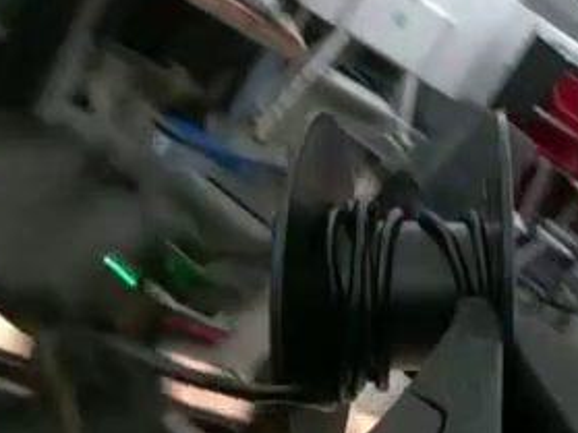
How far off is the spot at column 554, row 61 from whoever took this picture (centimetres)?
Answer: 453.1
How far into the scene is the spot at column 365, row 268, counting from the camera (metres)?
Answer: 0.130
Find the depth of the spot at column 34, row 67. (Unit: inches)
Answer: 22.5
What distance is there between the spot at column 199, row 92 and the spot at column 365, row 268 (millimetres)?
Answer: 3300
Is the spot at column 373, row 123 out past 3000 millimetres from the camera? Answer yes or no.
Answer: yes
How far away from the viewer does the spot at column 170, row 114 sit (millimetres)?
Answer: 3069
